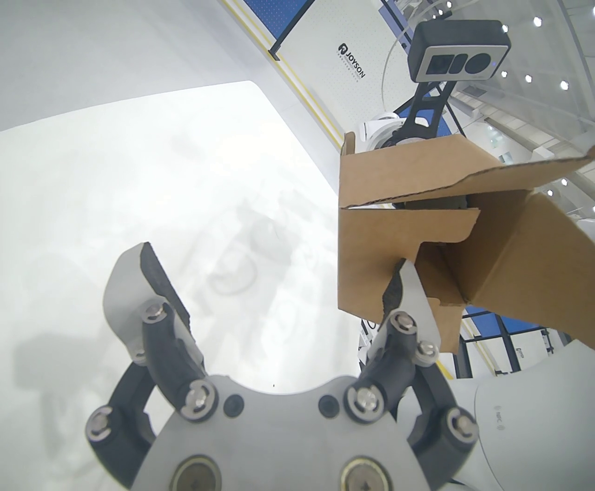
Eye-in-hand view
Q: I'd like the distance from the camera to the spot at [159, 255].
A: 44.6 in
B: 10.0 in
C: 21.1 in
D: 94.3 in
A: B
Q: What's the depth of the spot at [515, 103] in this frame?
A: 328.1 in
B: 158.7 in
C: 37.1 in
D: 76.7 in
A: B
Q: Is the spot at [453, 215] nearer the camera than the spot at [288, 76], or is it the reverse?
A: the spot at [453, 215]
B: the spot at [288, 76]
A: A
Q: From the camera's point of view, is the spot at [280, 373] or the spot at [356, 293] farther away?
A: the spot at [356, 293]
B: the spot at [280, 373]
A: B
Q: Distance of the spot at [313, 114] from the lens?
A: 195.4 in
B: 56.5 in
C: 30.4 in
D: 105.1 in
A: D
